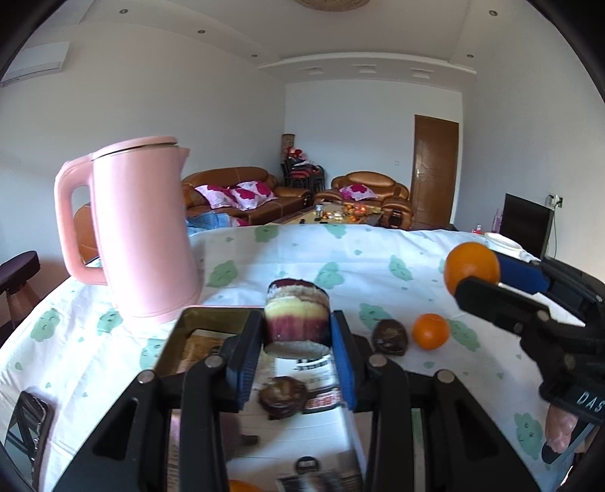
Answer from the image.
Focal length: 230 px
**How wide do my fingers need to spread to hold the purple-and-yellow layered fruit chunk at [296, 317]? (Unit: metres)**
0.031 metres

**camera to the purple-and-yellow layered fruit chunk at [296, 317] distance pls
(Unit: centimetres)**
10.6 centimetres

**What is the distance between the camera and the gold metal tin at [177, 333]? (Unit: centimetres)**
19.6 centimetres

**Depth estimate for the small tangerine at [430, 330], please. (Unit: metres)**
0.218 metres

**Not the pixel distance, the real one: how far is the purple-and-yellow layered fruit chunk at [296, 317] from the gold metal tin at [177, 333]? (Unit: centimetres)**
15.3 centimetres

